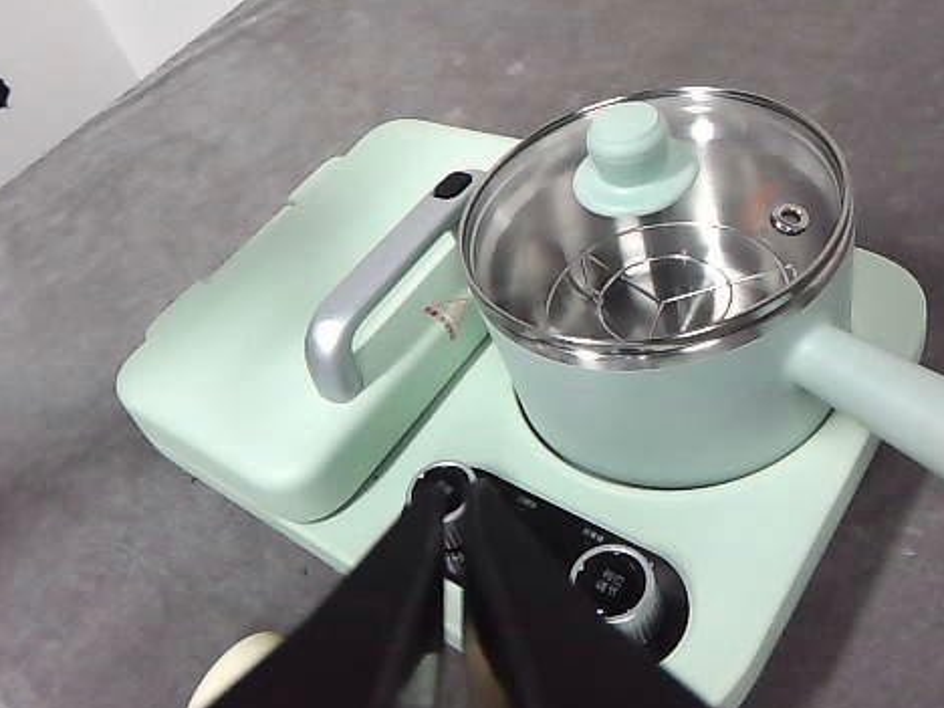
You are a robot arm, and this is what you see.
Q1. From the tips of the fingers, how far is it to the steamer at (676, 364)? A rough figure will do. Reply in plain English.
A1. The steamer at (676, 364) is located 218 mm from the end effector's fingertips.

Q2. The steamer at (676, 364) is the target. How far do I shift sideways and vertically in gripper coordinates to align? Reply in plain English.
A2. To center the steamer at (676, 364) on the tool axis, the gripper moves 81 mm to the right and 68 mm down.

